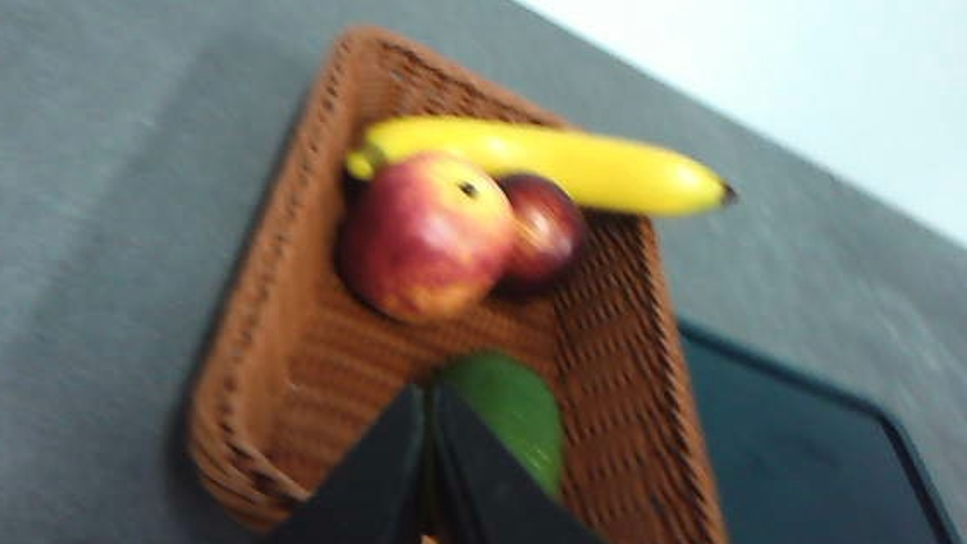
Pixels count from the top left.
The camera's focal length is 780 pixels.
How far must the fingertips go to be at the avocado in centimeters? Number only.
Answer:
15.7
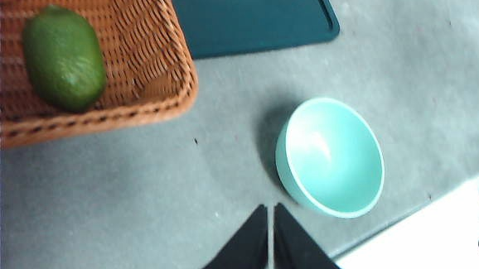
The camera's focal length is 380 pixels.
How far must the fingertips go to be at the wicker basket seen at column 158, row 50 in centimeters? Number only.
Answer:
24.3
